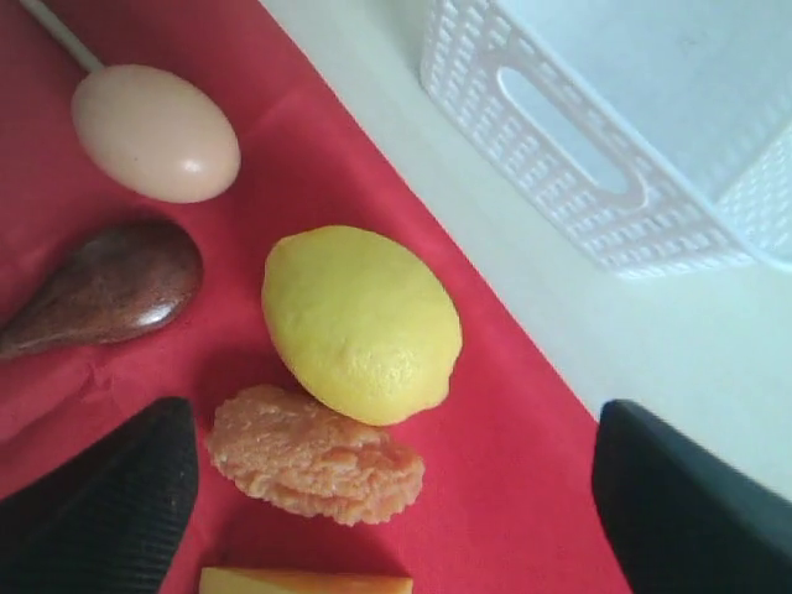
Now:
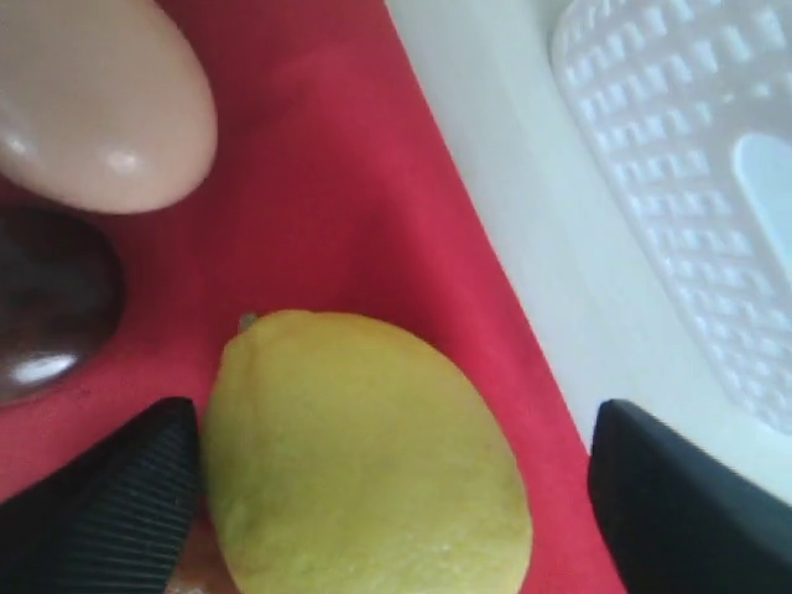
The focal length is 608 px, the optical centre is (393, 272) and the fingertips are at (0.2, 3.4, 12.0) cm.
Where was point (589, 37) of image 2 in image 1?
[428, 59]
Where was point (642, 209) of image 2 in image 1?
[496, 154]
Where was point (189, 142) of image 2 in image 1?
[225, 155]
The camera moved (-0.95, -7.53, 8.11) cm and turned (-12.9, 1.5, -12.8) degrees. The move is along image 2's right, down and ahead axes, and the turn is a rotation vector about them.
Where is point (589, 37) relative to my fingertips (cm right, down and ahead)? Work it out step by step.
Match in image 1: (428, 59)
Lens distortion: small
Without the rotation = (428, 59) rotated by (12.9, -1.5, 12.8) degrees = (483, -96)
Parallax in y = -96 - 37 = -133 px
Pixels from centre = -96 - 272 = -368 px
Depth = (focal length * move down - pixels from centre * move ahead) / parallax = (608 * (-7.53) - (-368) * 8.11) / (-133) = (-4578.24 - (-2984.48)) / (-133) = -1593.76 / (-133) = 12.0 cm
Right of the camera = (x - centre x) * depth / focal length = (589 - 393) * 12.0 / 608 = 3.9 cm
Down from the camera = (y - centre y) * depth / focal length = (37 - 272) * 12.0 / 608 = -4.6 cm
From the fingertips = (right, down, depth) - fingertips = (3.9, -4.6, 12.0) - (0.2, 3.4, 12.0) = (3.7, -8.0, 0.0) cm
If I closed now, would that point be between the fingertips? no
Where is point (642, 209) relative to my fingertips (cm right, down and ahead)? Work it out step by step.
Match in image 1: (496, 154)
Lens distortion: small
Without the rotation = (496, 154) rotated by (12.9, -1.5, 12.8) degrees = (527, 32)
Parallax in y = 32 - 209 = -177 px
Pixels from centre = 32 - 272 = -240 px
Depth = (focal length * move down - pixels from centre * move ahead) / parallax = (608 * (-7.53) - (-240) * 8.11) / (-177) = (-4578.24 - (-1946.4)) / (-177) = -2631.84 / (-177) = 14.9 cm
Right of the camera = (x - centre x) * depth / focal length = (642 - 393) * 14.9 / 608 = 6.1 cm
Down from the camera = (y - centre y) * depth / focal length = (209 - 272) * 14.9 / 608 = -1.5 cm
From the fingertips = (right, down, depth) - fingertips = (6.1, -1.5, 14.9) - (0.2, 3.4, 12.0) = (5.9, -4.9, 2.9) cm
If I closed now, would that point be between the fingertips? no
